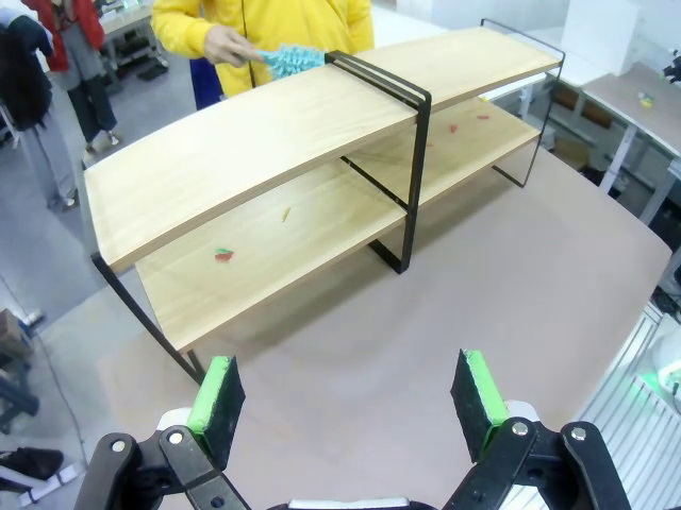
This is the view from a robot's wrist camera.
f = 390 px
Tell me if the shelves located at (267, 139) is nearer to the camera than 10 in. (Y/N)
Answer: N
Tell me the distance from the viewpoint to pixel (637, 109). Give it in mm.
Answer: approximately 1328 mm
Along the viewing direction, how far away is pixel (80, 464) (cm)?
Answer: approximately 108.1 cm
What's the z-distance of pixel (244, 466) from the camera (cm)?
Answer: approximately 51.4 cm
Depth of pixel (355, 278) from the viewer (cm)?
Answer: approximately 71.6 cm
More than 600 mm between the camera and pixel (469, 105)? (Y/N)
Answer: Y
